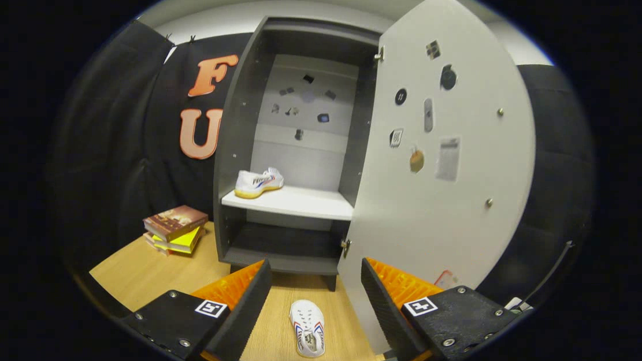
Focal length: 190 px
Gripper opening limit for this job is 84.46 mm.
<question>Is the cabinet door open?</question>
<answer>Yes, it's swung open to the right.</answer>
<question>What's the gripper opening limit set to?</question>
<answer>The gripper opening limit is 84.46 mm.</answer>
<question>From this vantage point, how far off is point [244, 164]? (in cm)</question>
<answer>54.1 cm</answer>
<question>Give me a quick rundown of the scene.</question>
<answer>An open grey cabinet with a white shelf stands on a light wood-look surface, with one white shoe on the shelf and another in front between the gripper fingers. A small stack of books sits to the left, and orange letters F and U hang on dark fabric behind it. The cabinet door is swung open to the right and has assorted stickers or magnets on it.</answer>
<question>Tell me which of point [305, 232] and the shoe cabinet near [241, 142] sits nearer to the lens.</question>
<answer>The shoe cabinet near [241, 142]</answer>
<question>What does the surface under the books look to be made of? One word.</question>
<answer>Wood</answer>
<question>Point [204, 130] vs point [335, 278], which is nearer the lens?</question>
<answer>Point [335, 278]</answer>
